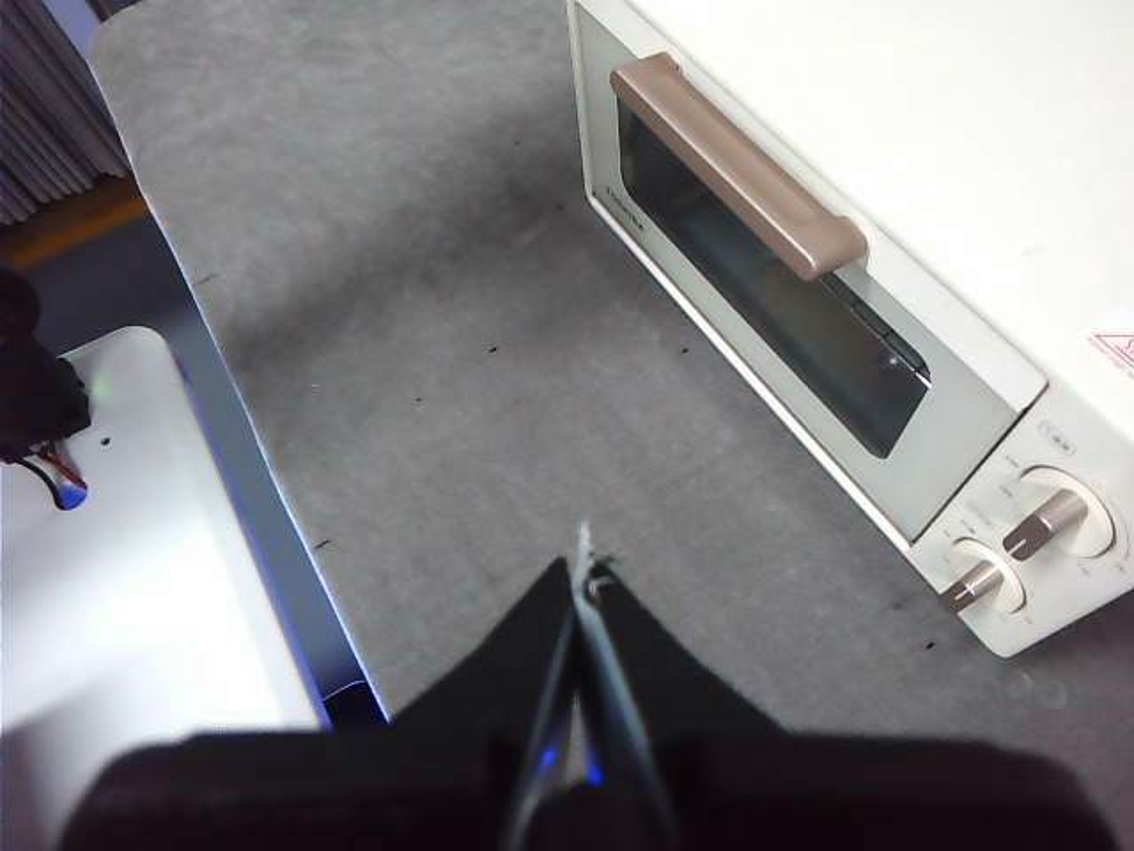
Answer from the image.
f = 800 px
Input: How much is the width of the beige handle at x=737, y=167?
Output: 0.026 m
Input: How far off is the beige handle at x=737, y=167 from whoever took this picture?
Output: 0.312 m
